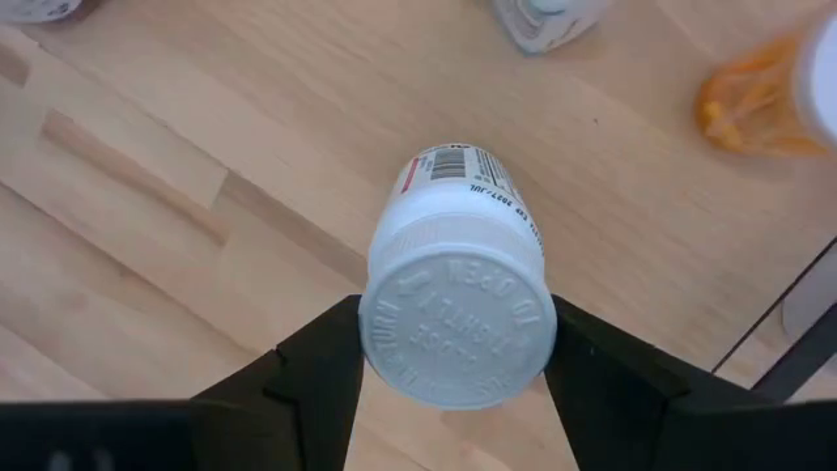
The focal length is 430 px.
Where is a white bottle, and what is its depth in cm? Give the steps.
Pixel: (455, 300)
Opposite edges: (363, 296), (542, 260)
Span in pixels = √((542 − 363)² + (296 − 260)²) = 183 px
Actual span ≈ 4.0 cm
Depth = focal length × actual span / span in pixels = 430 × 4.0 / 183 = 9.4 cm
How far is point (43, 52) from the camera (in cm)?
37.8
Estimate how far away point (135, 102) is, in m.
0.214
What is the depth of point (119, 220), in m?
0.392
